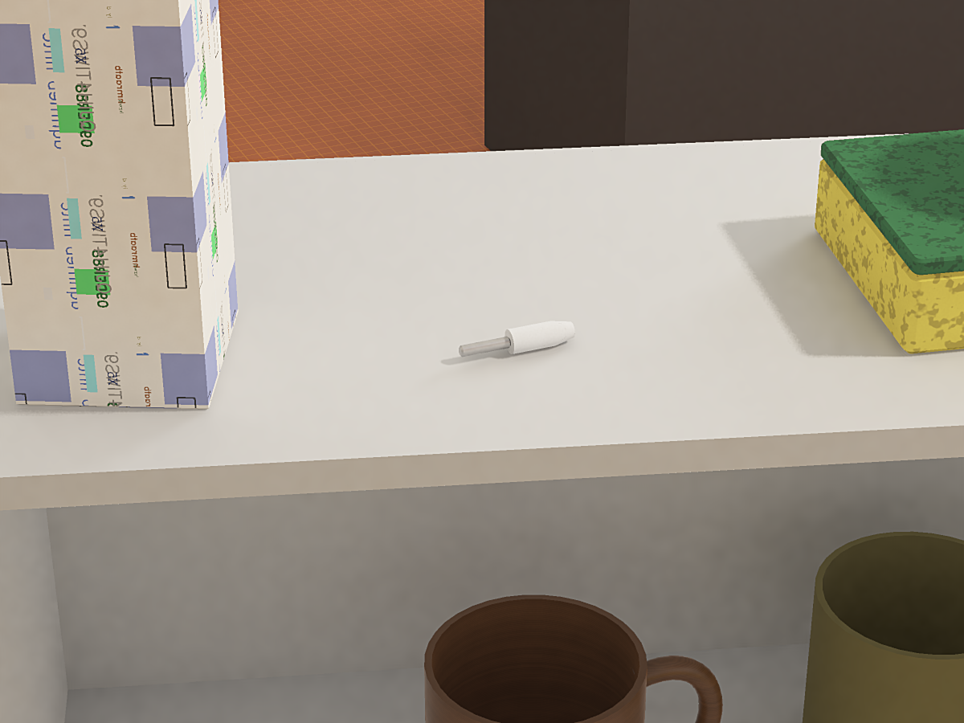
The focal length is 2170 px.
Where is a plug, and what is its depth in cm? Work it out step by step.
Position in the image: (524, 338)
Edges: (458, 351), (573, 329)
Size in pixels = sqrt((573 - 458)**2 + (351 - 329)**2) = 117 px
True size ~ 4.1 cm
Distance = focal length * true size / size in pixels = 2170 * 4.1 / 117 = 76.0 cm
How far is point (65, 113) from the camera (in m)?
0.656
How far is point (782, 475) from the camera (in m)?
0.972
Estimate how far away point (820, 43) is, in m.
3.294
